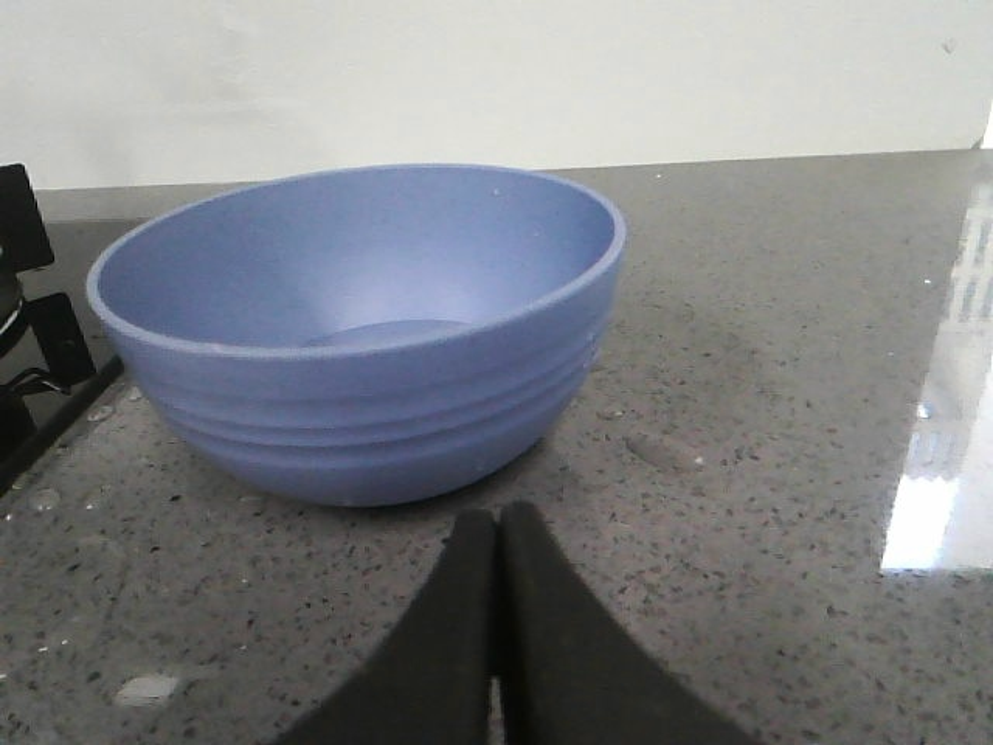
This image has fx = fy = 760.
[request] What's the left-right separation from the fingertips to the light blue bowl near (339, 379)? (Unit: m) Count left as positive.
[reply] 0.034
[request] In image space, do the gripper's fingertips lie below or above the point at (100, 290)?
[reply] below
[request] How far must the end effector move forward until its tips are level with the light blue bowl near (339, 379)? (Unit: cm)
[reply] 5.0
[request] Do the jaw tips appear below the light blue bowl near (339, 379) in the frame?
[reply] yes
